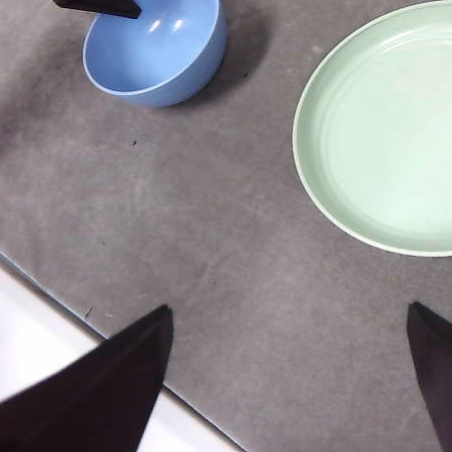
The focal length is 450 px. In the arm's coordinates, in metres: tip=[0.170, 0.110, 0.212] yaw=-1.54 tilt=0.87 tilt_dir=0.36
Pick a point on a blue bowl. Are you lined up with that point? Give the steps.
Blue bowl: pixel (151, 60)
Going straight down, the gripper lands at: (394, 378)
Error right in the picture ≈ -0.206 m
Error up in the picture ≈ 0.297 m
Picture right, in the arm's axes = (cos(yaw), sin(yaw)) = (cos(-1.54), sin(-1.54)) = (0.031, -1.000)
Picture up, in the arm's axes = (-sin(yaw), cos(yaw)) = (1.000, 0.031)
Move = error right × picture right + error up × picture up = -0.206 × (0.031, -1.000) + 0.297 × (1.000, 0.031) = (0.291, 0.215) m
New position = tip + move = (0.170, 0.110) + (0.291, 0.215) = (0.461, 0.325) m
Length of the move = √(0.291² + 0.215²) = 0.362 m
Lined up (within 0.02 m)? 0.362 ≥ 0.02, so no
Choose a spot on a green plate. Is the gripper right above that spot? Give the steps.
Green plate: pixel (445, 126)
Going straight down, the gripper lands at: (394, 378)
Error right in the picture ≈ 0.053 m
Error up in the picture ≈ 0.173 m
Picture right, in the arm's axes = (cos(yaw), sin(yaw)) = (cos(-1.54), sin(-1.54)) = (0.031, -1.000)
Picture up, in the arm's axes = (-sin(yaw), cos(yaw)) = (1.000, 0.031)
Move = error right × picture right + error up × picture up = 0.053 × (0.031, -1.000) + 0.173 × (1.000, 0.031) = (0.175, -0.048) m
New position = tip + move = (0.170, 0.110) + (0.175, -0.048) = (0.345, 0.062) m
Length of the move = √(0.175² + (-0.048)²) = 0.181 m
Lined up (within 0.02 m)? 0.181 ≥ 0.02, so no
